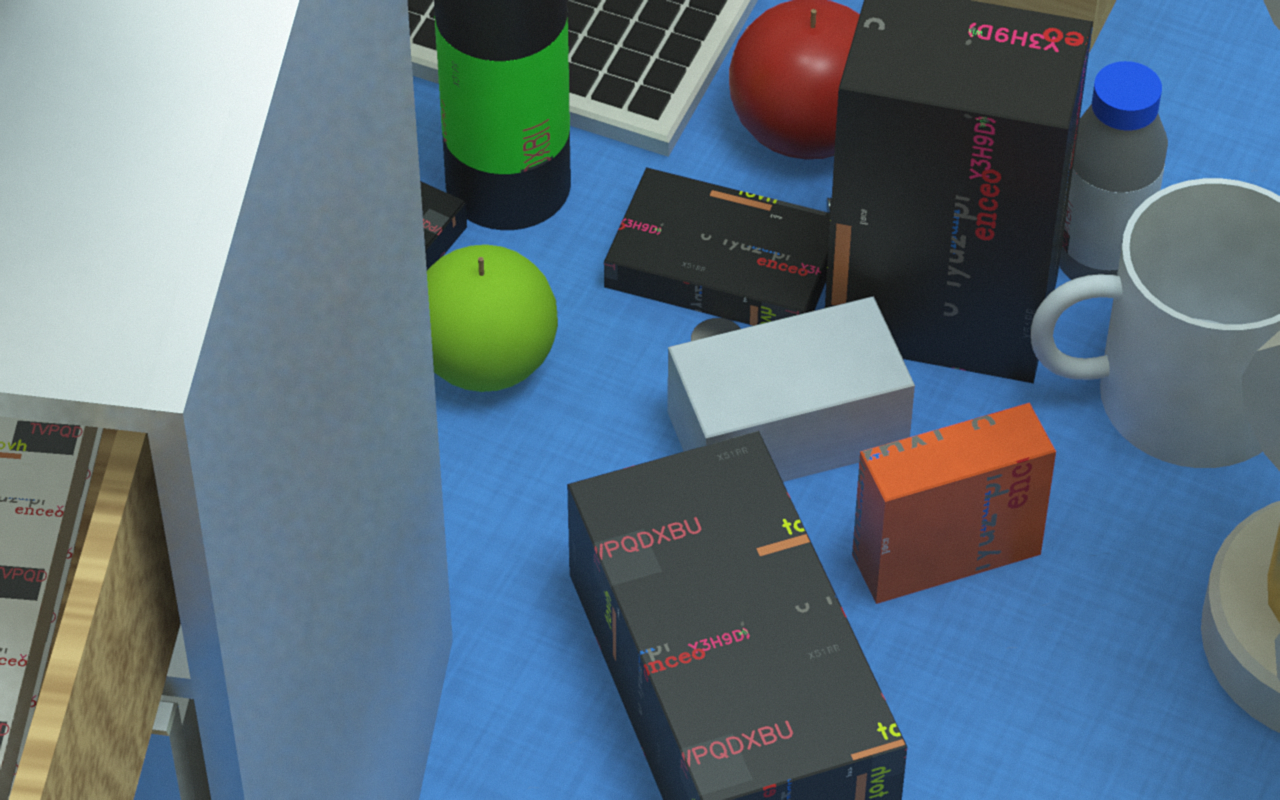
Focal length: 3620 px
- the spot at 812,209 distance to camera: 1.69m.
- the box located at 719,250 depth: 1.67m.
- depth of the spot at 597,472: 1.62m.
- the spot at 149,781 depth (from camera): 1.10m.
